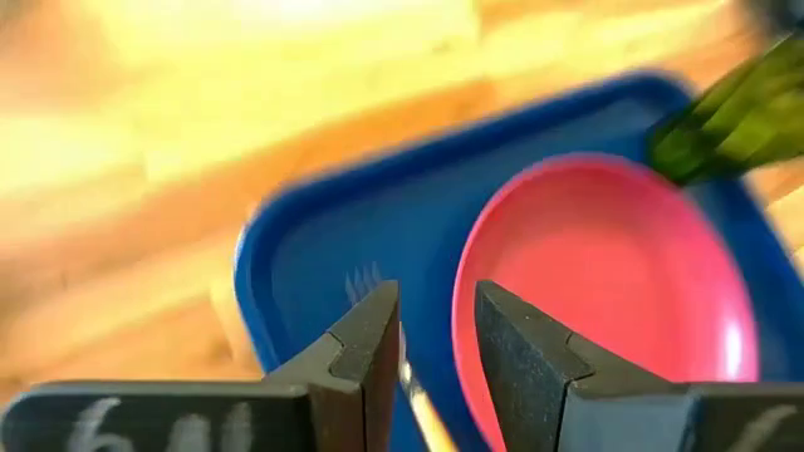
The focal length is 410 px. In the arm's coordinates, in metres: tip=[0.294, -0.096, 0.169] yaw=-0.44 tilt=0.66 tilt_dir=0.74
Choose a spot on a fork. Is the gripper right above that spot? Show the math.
Fork: pixel (361, 284)
Spot straight below the gripper: (345, 321)
Gap right in the image ≈ 0.010 m
Gap up in the image ≈ 0.026 m
Image right, in the arm's axes = (cos(yaw), sin(yaw)) = (cos(-0.44), sin(-0.44)) = (0.905, -0.426)
Image up, in the arm's axes = (-sin(yaw), cos(yaw)) = (0.426, 0.905)
Move = gap right * image right + gap up * image up = 0.010 * (0.905, -0.426) + 0.026 * (0.426, 0.905) = (0.020, 0.019) m
Goal = tip + move = (0.294, -0.096) + (0.020, 0.019) = (0.314, -0.077) m
Length of the move = sqrt(0.020^2 + 0.019^2) = 0.028 m
Lined up (within 0.02 m)? 0.028 >= 0.02, so no
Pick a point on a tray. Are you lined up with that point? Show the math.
Tray: pixel (386, 214)
Spot straight below the gripper: (345, 321)
Gap right in the image ≈ 0.027 m
Gap up in the image ≈ 0.079 m
Image right, in the arm's axes = (cos(yaw), sin(yaw)) = (cos(-0.44), sin(-0.44)) = (0.905, -0.426)
Image up, in the arm's axes = (-sin(yaw), cos(yaw)) = (0.426, 0.905)
Move = gap right * image right + gap up * image up = 0.027 * (0.905, -0.426) + 0.079 * (0.426, 0.905) = (0.058, 0.060) m
Goal = tip + move = (0.294, -0.096) + (0.058, 0.060) = (0.352, -0.036) m
Length of the move = sqrt(0.058^2 + 0.060^2) = 0.083 m
Lined up (within 0.02 m)? 0.083 >= 0.02, so no
